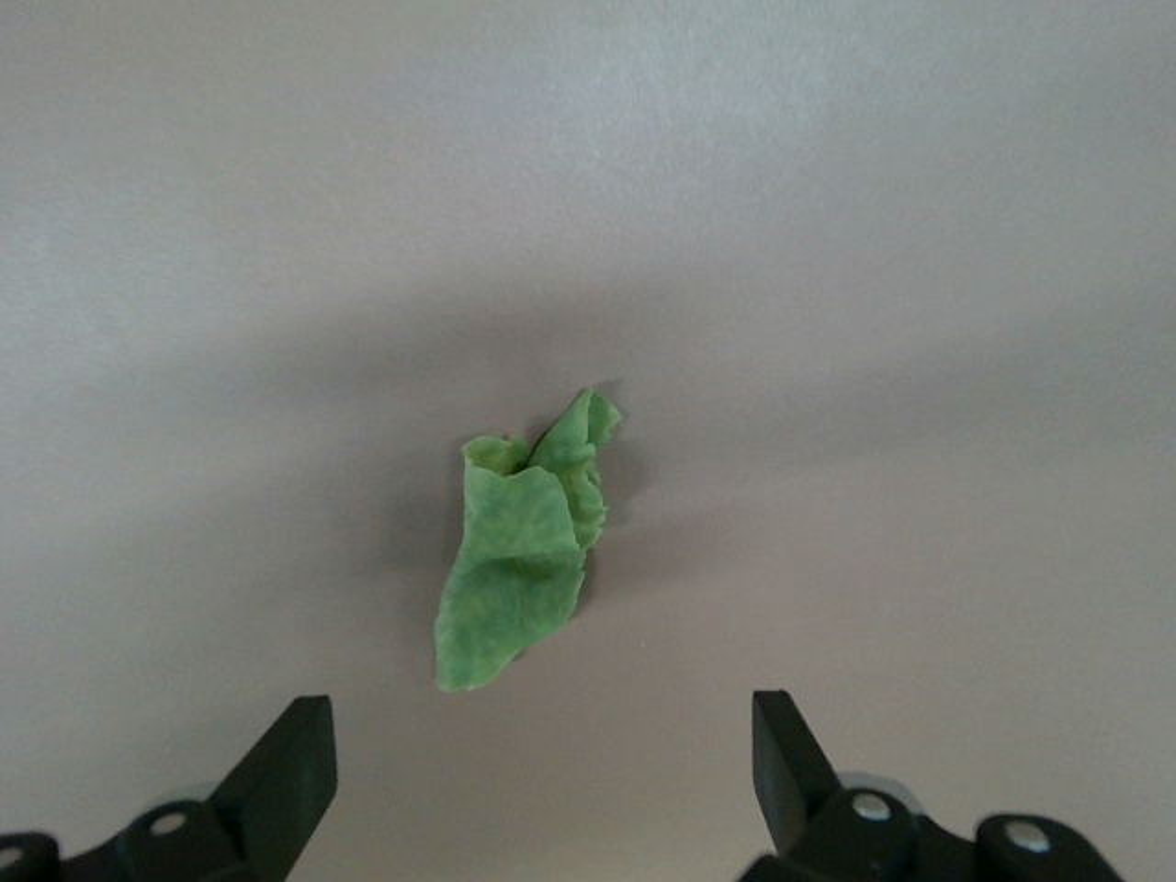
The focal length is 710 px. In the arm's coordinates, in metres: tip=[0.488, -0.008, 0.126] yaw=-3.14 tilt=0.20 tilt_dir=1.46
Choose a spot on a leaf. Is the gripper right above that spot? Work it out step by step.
Leaf: pixel (533, 506)
Where the gripper would land: (568, 499)
Error right in the picture ≈ -0.013 m
Error up in the picture ≈ -0.003 m
Picture right, in the arm's axes = (cos(yaw), sin(yaw)) = (cos(-3.14), sin(-3.14)) = (-1.000, -0.002)
Picture up, in the arm's axes = (-sin(yaw), cos(yaw)) = (0.002, -1.000)
Move = error right · picture right + error up · picture up = -0.013 · (-1.000, -0.002) + (-0.003) · (0.002, -1.000) = (0.013, 0.003) m
New position = tip + move = (0.488, -0.008) + (0.013, 0.003) = (0.501, -0.005) m
Length of the move = √(0.013² + 0.003²) = 0.013 m
Lined up (within 0.02 m)? 0.013 < 0.02, so yes
